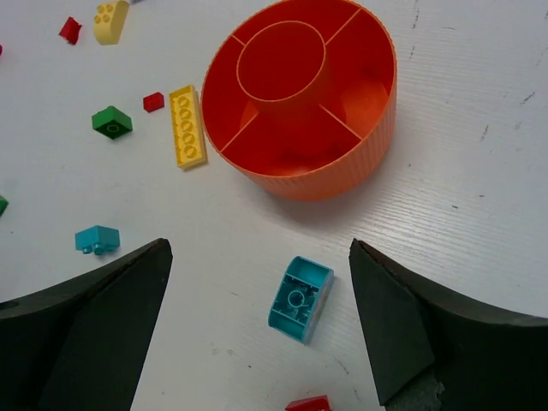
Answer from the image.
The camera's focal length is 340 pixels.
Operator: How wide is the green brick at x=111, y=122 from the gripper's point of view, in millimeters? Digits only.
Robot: 39
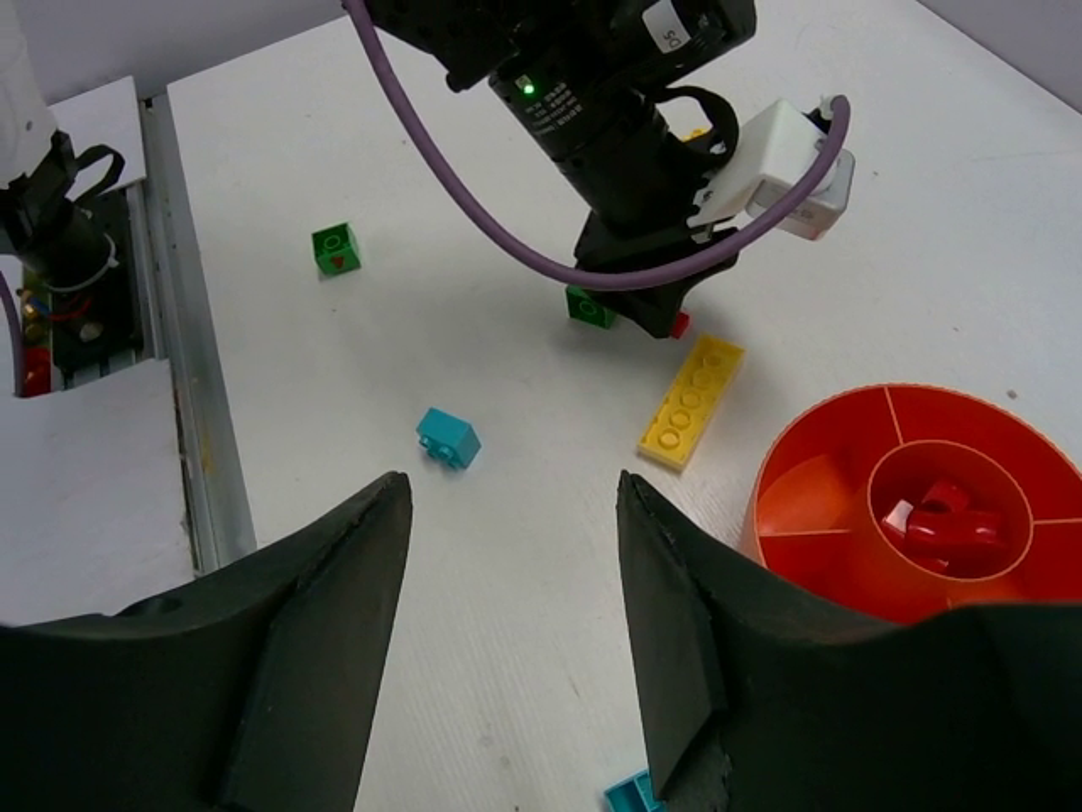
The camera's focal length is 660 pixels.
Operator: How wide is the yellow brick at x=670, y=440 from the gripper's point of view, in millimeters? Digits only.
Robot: 32
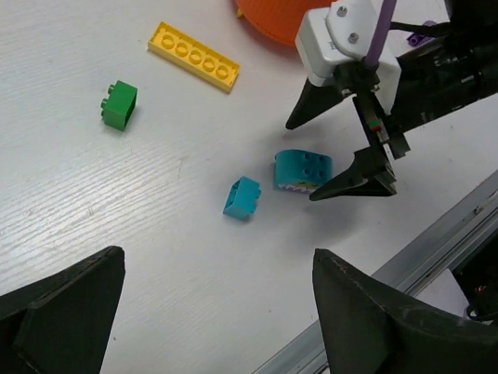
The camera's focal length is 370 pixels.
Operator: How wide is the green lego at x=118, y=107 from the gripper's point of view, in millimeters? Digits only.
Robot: 26
